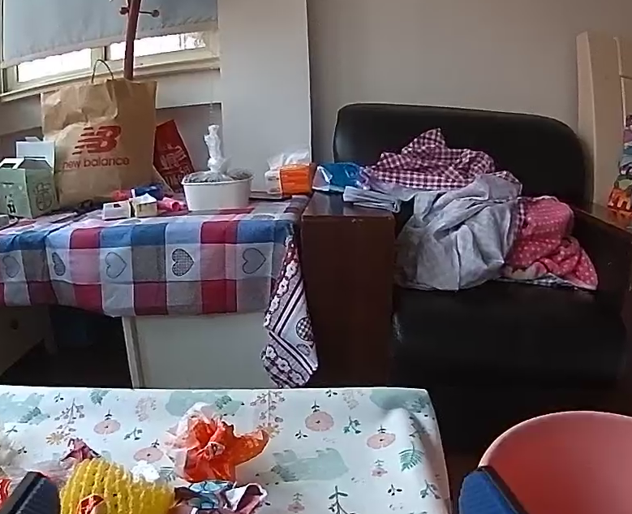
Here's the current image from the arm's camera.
What's the distance from my viewpoint to the spot at pixel (49, 351)? Reply in plain English.
=> Depth: 1.563 metres.
how far away is the spot at pixel (457, 265) from the camera in this shot
Reply in plain English.
=> 1.071 metres from the camera.
The spot at pixel (574, 422) is less than 0.2 metres from camera, true? (yes/no)
=> No.
What distance is the spot at pixel (37, 320) from the camera at? Reply in plain English.
=> It's about 1.515 metres away.
i need the depth for the spot at pixel (241, 92)
Reply in plain English.
=> That's 1.547 metres.
depth of the spot at pixel (384, 456)
Reply in plain English.
=> Around 0.361 metres.
Along the viewing direction, how far away is the spot at pixel (346, 443)? Reply in plain English.
=> That's 0.381 metres.
